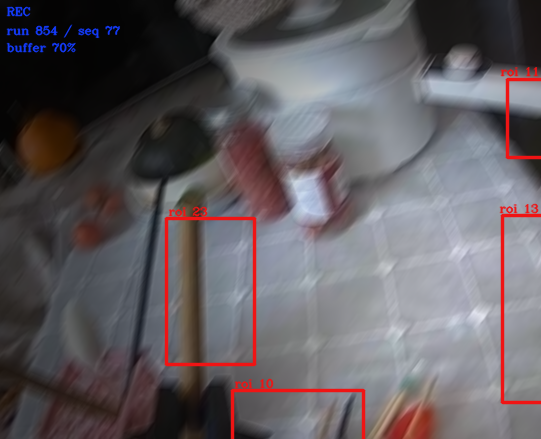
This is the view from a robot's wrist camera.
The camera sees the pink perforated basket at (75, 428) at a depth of 287 mm.
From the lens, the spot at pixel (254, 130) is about 444 mm away.
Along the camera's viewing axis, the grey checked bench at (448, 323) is 338 mm out.
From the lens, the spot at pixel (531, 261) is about 349 mm away.
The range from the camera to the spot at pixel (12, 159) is 571 mm.
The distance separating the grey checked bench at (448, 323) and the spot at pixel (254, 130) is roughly 255 mm.
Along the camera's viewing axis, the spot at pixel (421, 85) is 437 mm out.
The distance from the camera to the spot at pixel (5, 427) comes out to 679 mm.
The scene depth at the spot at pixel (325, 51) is 388 mm.
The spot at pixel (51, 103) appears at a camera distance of 569 mm.
